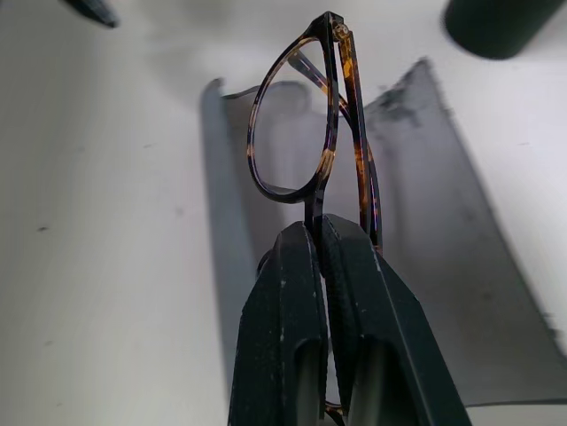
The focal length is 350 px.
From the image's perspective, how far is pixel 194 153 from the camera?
178mm

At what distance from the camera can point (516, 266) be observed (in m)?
0.154

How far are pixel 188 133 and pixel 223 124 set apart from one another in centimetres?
1.9

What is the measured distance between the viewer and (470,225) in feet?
0.540

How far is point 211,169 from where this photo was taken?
0.175 metres

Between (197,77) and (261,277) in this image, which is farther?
(197,77)

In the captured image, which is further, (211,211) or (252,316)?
(211,211)

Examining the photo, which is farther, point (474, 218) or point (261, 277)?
point (474, 218)

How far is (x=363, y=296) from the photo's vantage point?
2.51 inches

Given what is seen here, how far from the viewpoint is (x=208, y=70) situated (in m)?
0.202

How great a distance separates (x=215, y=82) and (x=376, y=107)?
0.092m

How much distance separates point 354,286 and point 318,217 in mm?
32

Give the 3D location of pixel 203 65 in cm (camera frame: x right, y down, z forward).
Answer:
(-4.5, -8.6, 20.3)

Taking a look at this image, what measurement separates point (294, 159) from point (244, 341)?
0.129m

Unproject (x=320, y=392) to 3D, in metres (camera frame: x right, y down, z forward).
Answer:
(0.007, 0.033, 0.063)

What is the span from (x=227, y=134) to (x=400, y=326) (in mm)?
146

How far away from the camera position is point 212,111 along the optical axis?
18.9 cm

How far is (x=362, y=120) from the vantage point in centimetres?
10.2

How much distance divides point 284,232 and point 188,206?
0.304 ft

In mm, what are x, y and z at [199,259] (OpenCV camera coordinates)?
(-36, 21, 156)

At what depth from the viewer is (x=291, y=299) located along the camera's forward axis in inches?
2.52
